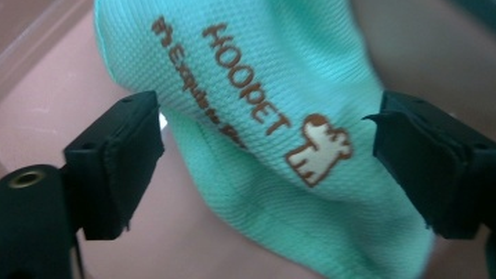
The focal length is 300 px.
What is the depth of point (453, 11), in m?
0.085
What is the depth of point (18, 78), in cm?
18.0
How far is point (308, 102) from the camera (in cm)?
10.9
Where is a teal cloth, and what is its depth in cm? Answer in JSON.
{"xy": [228, 33], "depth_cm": 10.6}
